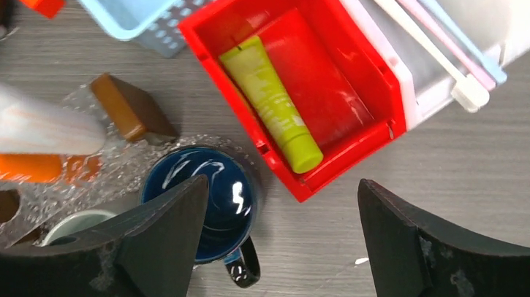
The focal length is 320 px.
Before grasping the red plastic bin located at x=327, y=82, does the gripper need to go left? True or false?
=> false
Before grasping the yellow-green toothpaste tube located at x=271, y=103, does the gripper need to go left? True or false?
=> true
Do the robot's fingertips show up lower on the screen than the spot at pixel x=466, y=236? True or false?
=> False.
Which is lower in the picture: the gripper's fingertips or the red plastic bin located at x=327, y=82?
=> In the picture, the gripper's fingertips appear lower than the red plastic bin located at x=327, y=82.
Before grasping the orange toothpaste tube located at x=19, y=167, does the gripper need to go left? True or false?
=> true
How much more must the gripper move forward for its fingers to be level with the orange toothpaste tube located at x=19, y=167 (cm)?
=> 5.2 centimetres along the approach axis.
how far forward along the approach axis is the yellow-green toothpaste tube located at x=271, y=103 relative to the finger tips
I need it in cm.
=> The yellow-green toothpaste tube located at x=271, y=103: 12.7 centimetres.
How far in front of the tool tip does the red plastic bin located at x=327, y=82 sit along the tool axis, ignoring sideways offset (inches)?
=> Approximately 6.9 inches.
